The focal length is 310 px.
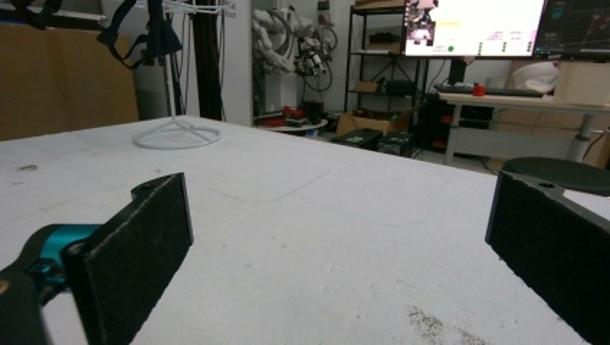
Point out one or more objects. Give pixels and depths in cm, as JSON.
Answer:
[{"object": "rack", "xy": [176, 132], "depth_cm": 55.7}]

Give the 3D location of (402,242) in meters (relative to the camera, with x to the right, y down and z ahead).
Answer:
(0.075, 0.055, 0.242)

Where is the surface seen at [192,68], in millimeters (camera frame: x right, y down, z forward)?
(-530, -487, 1463)

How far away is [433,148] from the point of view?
2.743 meters

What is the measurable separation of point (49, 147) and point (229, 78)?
2.078m

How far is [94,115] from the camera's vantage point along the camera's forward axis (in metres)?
1.664

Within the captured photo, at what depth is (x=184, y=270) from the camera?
0.669ft

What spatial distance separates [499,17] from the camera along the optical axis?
1.420m

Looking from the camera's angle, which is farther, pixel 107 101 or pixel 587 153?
pixel 587 153

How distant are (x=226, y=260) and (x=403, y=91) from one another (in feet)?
9.615

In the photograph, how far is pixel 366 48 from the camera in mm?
3135

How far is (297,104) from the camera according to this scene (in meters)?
3.390

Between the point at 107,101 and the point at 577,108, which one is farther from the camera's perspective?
the point at 107,101

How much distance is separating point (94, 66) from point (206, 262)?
183.3 centimetres

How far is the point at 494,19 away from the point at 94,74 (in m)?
1.986

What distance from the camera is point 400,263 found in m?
0.217

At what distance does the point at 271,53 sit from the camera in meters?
2.776
